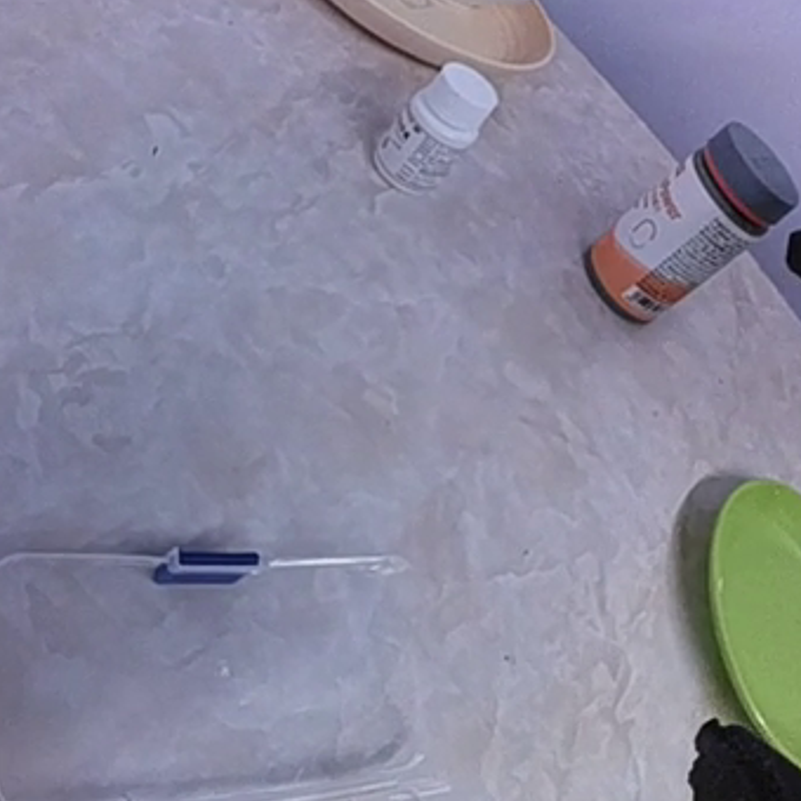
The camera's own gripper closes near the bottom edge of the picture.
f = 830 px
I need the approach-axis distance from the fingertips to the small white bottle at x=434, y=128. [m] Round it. approximately 0.30 metres
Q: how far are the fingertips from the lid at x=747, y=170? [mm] approximately 340 millimetres
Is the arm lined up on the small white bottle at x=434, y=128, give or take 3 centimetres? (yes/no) no
